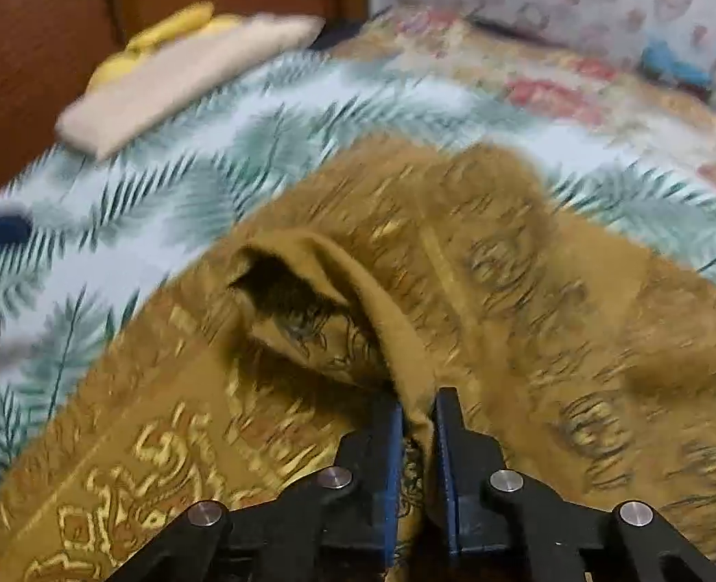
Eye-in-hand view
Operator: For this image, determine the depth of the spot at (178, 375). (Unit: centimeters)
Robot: 14
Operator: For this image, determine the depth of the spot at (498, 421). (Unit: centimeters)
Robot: 12
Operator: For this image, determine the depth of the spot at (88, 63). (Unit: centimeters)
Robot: 68
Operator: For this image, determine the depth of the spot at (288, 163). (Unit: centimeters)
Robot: 26
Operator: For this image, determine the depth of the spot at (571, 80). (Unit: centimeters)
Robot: 94
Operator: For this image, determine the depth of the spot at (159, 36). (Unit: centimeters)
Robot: 66
